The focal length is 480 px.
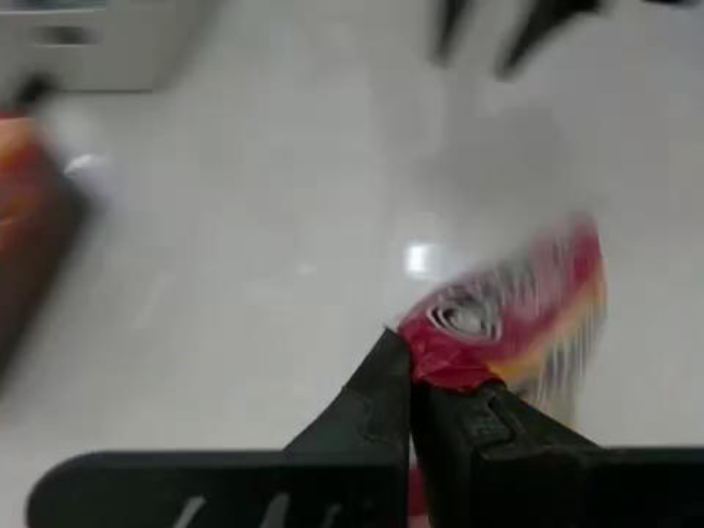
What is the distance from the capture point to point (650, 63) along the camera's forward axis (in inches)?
12.59

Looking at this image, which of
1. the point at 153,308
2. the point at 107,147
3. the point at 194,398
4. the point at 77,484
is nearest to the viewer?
the point at 77,484

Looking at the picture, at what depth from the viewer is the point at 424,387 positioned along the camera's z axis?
0.083 m

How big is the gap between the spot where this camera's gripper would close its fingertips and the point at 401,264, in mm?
173

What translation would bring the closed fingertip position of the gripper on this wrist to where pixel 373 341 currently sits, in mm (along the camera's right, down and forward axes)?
(-2, 22, 150)

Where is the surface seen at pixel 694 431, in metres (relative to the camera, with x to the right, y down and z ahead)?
(0.155, 0.076, 0.207)

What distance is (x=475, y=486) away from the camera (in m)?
0.060

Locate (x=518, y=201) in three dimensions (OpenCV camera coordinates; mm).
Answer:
(101, -38, 286)

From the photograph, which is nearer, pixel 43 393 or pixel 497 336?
pixel 497 336

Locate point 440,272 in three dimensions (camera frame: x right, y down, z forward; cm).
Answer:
(5.1, 0.5, 27.2)

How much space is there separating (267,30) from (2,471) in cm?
37.7

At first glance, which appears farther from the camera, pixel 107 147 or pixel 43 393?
pixel 107 147

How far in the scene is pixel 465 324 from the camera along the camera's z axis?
0.347ft

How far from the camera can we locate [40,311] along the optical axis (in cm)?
31.4

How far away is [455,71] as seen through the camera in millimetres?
353

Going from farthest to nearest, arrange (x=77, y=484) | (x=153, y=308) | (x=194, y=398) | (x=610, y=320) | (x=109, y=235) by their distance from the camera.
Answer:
1. (x=109, y=235)
2. (x=153, y=308)
3. (x=194, y=398)
4. (x=610, y=320)
5. (x=77, y=484)

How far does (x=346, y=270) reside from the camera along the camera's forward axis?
285 millimetres

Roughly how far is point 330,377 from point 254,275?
8.4 centimetres

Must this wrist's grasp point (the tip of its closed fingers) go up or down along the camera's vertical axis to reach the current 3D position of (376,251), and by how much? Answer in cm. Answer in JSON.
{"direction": "up", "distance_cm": 2.8}

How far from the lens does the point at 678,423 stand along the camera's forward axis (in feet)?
0.688

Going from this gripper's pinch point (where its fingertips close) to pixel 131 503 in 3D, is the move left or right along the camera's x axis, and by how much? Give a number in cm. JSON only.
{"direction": "left", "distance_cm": 3.1}

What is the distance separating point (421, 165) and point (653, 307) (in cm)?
15.9

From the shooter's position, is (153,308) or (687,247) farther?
(153,308)

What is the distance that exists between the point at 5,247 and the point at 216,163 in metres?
0.142

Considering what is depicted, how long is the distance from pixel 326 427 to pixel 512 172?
10.61 inches

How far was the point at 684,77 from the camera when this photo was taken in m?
0.308

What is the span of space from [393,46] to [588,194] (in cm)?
19.9
